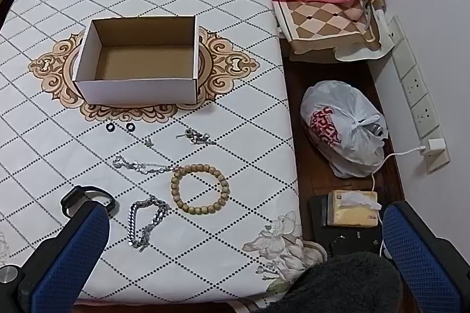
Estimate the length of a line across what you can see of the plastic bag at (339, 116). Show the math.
True size ≈ 30.7 cm
Endpoints: (317, 84), (376, 170)
Size in the image = √((376 − 317)² + (170 − 84)²) = 104 px
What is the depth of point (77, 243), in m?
0.084
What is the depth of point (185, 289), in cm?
37.2
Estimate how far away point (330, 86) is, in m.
0.953
